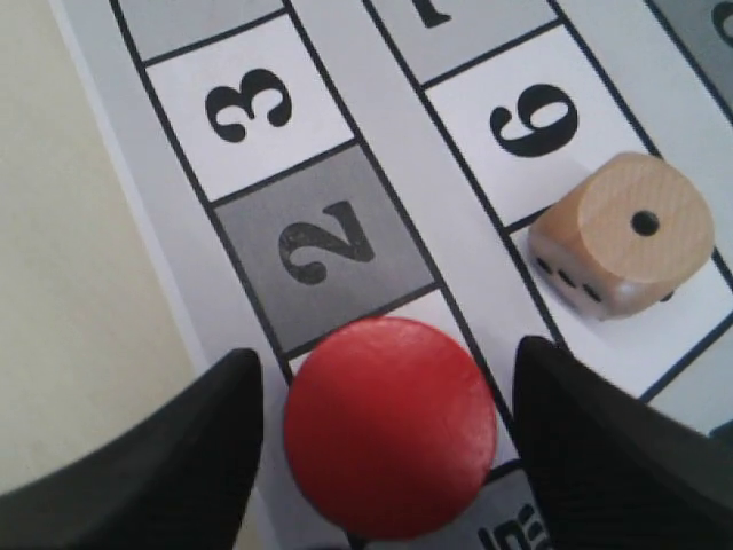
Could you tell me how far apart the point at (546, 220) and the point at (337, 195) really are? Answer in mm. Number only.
57
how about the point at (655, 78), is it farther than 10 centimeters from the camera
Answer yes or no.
yes
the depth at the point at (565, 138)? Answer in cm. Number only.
15.5
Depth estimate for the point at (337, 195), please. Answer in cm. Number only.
15.6
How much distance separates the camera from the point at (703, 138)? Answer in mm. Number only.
153
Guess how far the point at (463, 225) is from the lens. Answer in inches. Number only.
6.0
